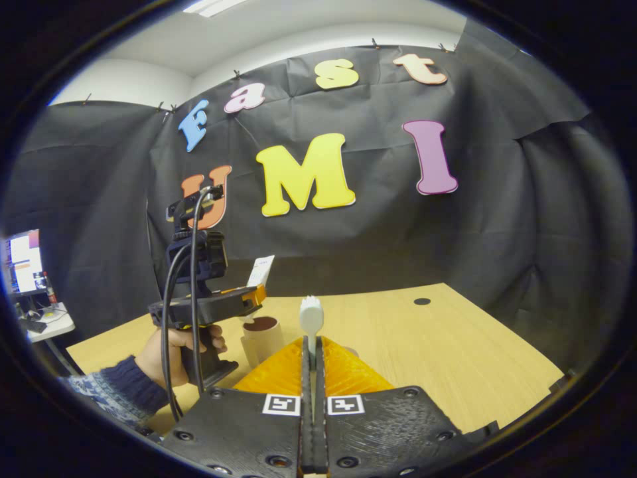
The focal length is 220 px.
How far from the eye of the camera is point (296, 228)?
77.7cm

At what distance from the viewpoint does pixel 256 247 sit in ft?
2.680

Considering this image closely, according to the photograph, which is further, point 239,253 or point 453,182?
point 239,253

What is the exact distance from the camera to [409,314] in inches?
20.48

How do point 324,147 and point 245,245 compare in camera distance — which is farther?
point 245,245

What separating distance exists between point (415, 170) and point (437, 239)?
0.913ft

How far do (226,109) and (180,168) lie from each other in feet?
1.473

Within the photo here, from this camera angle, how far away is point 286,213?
787mm

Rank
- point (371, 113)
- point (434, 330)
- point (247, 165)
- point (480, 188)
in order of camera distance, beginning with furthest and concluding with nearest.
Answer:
point (247, 165)
point (371, 113)
point (480, 188)
point (434, 330)

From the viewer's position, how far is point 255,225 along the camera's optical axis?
2.681 ft

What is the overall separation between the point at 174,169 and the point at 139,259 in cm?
60.0

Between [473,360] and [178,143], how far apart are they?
5.285 feet

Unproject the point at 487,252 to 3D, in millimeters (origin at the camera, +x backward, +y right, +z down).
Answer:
(-592, 610, 50)

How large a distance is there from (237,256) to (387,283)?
0.606 m

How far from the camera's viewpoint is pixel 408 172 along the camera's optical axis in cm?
63.5

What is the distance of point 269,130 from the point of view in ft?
2.620

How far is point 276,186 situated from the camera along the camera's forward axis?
79.4cm

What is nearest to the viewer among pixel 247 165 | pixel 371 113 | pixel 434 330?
pixel 434 330

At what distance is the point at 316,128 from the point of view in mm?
743

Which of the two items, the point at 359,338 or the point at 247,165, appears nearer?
the point at 359,338

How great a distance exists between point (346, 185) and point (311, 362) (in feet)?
2.228

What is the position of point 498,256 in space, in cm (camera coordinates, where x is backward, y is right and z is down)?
(-57.4, 66.3, 6.7)

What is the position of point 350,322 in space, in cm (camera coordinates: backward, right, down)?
(-53.3, 8.6, 25.5)
